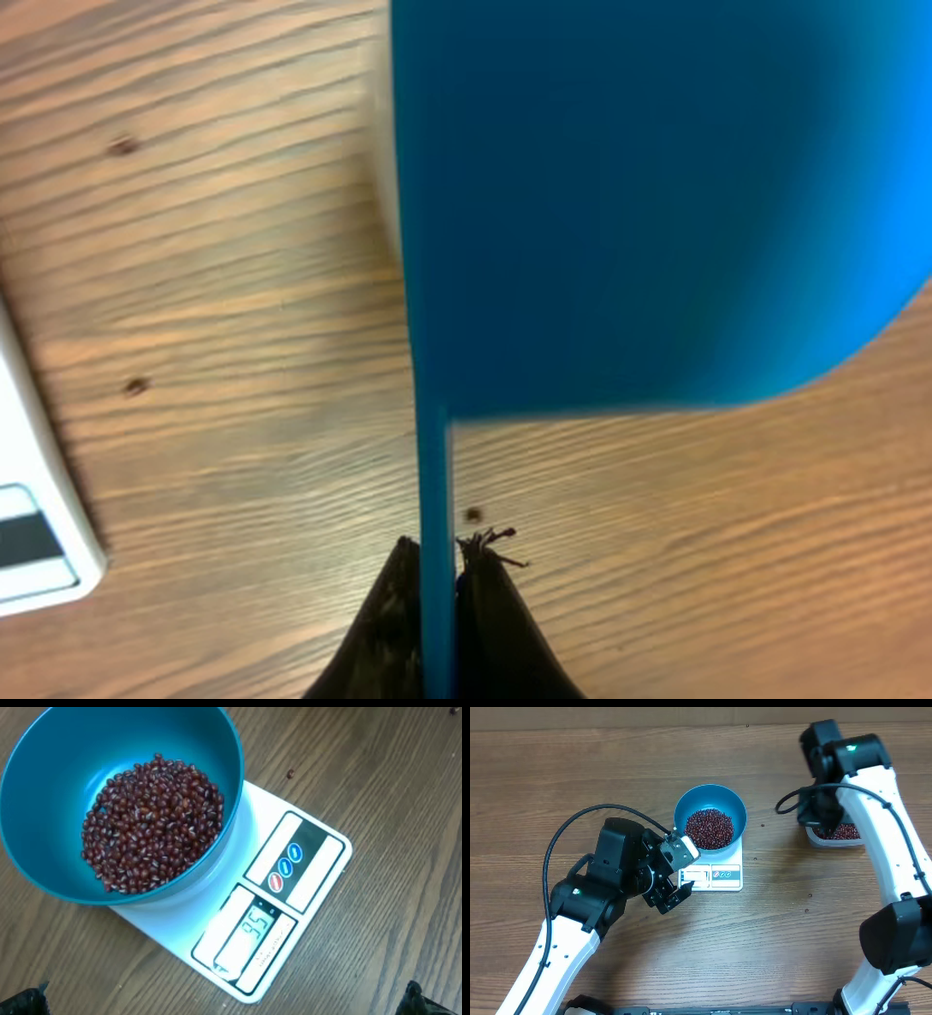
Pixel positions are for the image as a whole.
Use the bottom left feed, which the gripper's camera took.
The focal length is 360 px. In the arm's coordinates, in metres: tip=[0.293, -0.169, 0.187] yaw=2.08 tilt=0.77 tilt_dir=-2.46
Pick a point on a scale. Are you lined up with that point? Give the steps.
Scale: pixel (317, 892)
Spot straight below the gripper: (267, 1001)
Error right in the image ≈ 0.041 m
Error up in the image ≈ 0.080 m
Image right, in the arm's axes = (cos(yaw), sin(yaw)) = (cos(2.08), sin(2.08)) = (-0.487, 0.873)
Image up, in the arm's axes = (-sin(yaw), cos(yaw)) = (-0.873, -0.487)
Move = error right × image right + error up × image up = 0.041 × (-0.487, 0.873) + 0.080 × (-0.873, -0.487) = (-0.090, -0.003) m
Goal = tip + move = (0.293, -0.169) + (-0.090, -0.003) = (0.203, -0.172) m
Distance to move = √((-0.090)² + (-0.003)²) = 0.090 m
Lined up (within 0.02 m)? 0.090 ≥ 0.02, so no
